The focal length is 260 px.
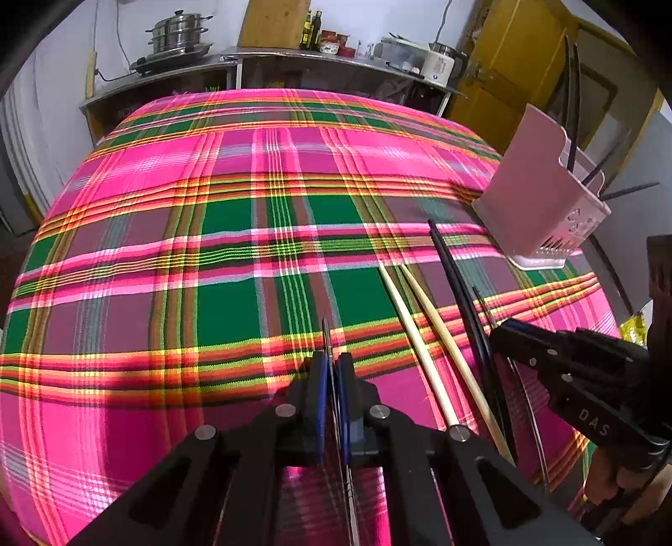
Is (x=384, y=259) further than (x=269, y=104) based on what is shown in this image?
No

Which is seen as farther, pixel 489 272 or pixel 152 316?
pixel 489 272

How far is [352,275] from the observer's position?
160mm

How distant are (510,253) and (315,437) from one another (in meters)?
0.242

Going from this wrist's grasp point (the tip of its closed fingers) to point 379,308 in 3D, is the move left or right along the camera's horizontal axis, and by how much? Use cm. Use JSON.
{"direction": "right", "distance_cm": 2.7}

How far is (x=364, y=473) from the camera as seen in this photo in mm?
102

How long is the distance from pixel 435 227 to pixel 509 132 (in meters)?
1.890

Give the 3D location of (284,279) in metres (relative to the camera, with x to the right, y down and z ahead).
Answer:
(-0.029, -0.009, 0.149)

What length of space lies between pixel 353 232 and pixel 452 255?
8.3 centimetres

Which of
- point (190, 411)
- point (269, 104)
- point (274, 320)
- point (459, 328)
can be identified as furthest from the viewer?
point (269, 104)

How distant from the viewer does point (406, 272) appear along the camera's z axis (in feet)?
0.549

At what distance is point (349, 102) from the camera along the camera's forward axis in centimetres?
37.2

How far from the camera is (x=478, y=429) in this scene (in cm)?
12.0

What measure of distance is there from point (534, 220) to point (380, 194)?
5.85 inches

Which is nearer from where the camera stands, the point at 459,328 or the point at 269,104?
the point at 459,328

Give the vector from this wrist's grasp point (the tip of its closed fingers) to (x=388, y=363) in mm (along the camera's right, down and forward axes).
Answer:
(30, 3, 4)

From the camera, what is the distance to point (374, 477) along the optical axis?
10.1cm

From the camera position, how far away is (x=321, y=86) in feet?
3.575

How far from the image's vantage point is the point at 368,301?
5.99 inches

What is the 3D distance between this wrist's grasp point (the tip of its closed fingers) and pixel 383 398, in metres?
0.033

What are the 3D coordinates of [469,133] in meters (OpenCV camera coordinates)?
(0.323, -0.380, 0.463)

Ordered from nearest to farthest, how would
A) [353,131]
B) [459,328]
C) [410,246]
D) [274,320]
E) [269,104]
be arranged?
[274,320] → [459,328] → [410,246] → [353,131] → [269,104]

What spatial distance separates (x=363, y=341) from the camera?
13.8cm

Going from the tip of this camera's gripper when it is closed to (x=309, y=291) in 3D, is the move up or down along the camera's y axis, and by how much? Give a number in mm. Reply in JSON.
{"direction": "up", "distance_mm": 36}

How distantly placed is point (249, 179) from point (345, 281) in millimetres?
121

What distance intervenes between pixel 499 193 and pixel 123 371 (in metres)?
0.336

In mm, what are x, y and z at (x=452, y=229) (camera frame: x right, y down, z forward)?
(106, -57, 208)
